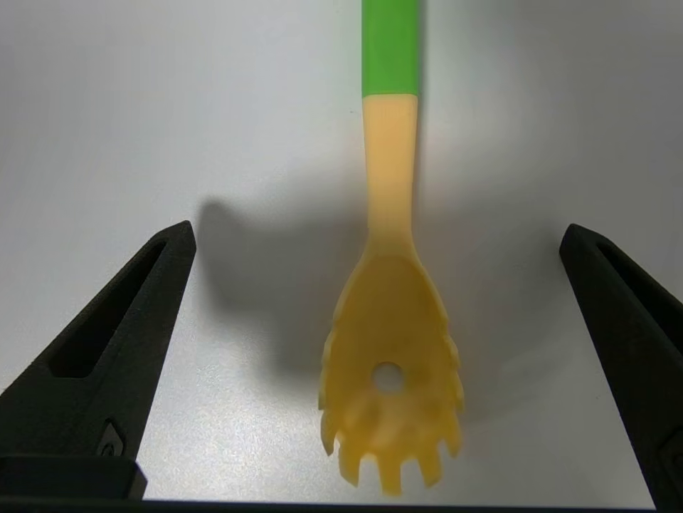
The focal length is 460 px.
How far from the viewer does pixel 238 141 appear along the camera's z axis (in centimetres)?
13.5

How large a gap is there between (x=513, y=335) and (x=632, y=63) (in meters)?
0.09

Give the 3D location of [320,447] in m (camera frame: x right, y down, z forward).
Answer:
(-0.006, 0.057, 0.137)

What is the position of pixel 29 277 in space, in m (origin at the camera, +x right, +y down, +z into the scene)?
(-0.091, 0.006, 0.133)

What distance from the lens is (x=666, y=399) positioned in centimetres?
8.1

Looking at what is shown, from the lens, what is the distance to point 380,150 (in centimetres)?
12.8

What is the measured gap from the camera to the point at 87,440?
0.07 metres

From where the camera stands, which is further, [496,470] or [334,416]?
[496,470]

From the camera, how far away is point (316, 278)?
136mm

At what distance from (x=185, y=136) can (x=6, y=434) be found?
94mm

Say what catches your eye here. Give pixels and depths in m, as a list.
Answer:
- pasta spoon [392, 313]: 0.126 m

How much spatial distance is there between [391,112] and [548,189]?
0.05 metres

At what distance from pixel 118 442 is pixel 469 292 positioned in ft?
0.33

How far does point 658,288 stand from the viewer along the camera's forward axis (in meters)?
0.10

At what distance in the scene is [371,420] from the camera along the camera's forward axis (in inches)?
4.94

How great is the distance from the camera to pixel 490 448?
14.1 centimetres
